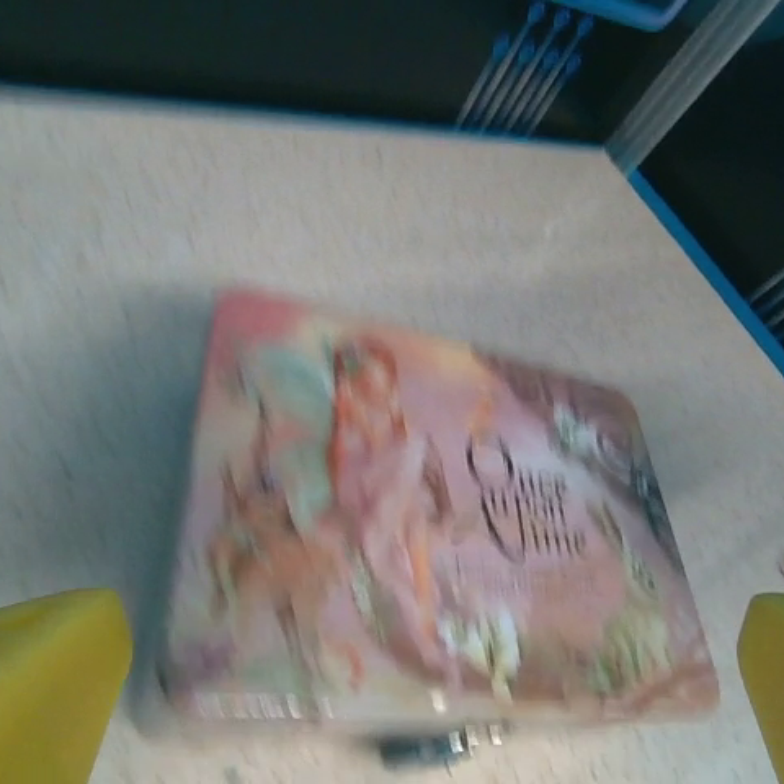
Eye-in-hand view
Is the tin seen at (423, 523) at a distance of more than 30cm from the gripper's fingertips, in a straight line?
no
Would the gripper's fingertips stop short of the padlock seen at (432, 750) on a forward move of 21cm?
no
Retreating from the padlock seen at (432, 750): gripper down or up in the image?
up
